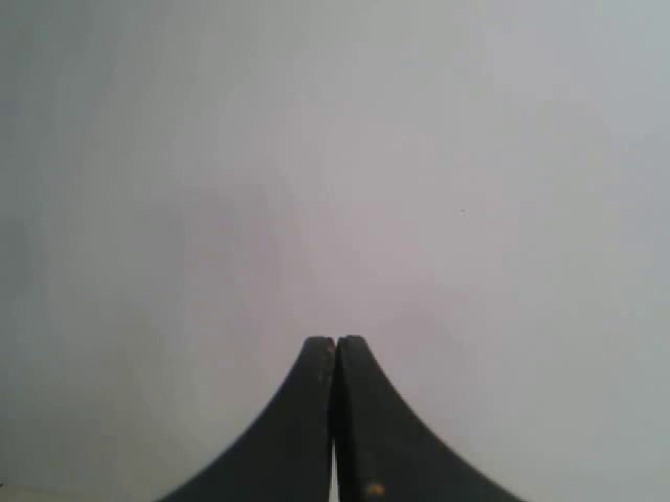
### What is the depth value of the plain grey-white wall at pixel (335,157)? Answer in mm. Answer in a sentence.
The plain grey-white wall at pixel (335,157) is at a depth of 415 millimetres.

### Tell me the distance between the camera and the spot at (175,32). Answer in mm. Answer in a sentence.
The z-distance from the camera to the spot at (175,32) is 428 millimetres.

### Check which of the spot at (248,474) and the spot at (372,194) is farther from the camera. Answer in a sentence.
Ranking the spot at (248,474) and the spot at (372,194) by depth, the farther comes out as the spot at (372,194).

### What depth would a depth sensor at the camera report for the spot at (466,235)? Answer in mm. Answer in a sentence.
The z-distance from the camera to the spot at (466,235) is 406 millimetres.

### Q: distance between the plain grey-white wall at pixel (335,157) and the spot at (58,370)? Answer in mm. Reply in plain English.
Straight-line distance, the plain grey-white wall at pixel (335,157) to the spot at (58,370): 291 millimetres.

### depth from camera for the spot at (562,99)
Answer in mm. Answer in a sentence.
Seen from the camera, the spot at (562,99) lies at a depth of 398 millimetres.

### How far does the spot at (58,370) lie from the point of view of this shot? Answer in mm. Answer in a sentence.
The picture puts the spot at (58,370) at a depth of 433 millimetres.

